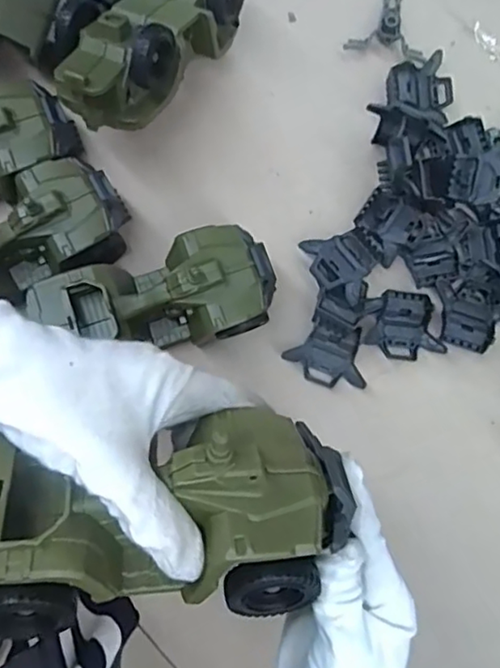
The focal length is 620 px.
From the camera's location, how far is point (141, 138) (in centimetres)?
54.9

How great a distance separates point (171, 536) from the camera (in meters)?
0.27

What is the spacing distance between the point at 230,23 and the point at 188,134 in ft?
0.32

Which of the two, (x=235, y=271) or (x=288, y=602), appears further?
(x=235, y=271)

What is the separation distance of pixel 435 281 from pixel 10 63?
1.376ft

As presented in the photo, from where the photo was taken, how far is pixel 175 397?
29.8 centimetres

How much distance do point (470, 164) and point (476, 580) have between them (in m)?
0.34

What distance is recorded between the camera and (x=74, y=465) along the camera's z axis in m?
0.26

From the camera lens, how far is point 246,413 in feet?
1.04

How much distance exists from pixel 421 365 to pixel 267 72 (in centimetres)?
29.9

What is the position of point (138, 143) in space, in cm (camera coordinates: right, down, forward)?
(-9.9, -17.0, 54.8)

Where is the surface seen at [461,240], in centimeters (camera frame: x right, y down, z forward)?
(17.9, -8.0, 53.5)

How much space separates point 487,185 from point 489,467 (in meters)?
0.23

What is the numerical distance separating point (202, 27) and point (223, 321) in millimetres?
241

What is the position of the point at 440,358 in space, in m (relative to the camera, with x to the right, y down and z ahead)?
(0.156, 0.020, 0.522)

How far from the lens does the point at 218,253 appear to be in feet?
1.53

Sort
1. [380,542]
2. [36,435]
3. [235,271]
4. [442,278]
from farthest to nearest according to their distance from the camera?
[442,278] → [235,271] → [380,542] → [36,435]

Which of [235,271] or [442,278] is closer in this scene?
[235,271]

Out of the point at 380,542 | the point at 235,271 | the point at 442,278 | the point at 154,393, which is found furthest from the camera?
the point at 442,278

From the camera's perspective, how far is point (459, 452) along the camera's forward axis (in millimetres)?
517

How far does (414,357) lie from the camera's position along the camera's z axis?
51.7 centimetres

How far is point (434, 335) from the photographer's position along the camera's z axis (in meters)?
0.52
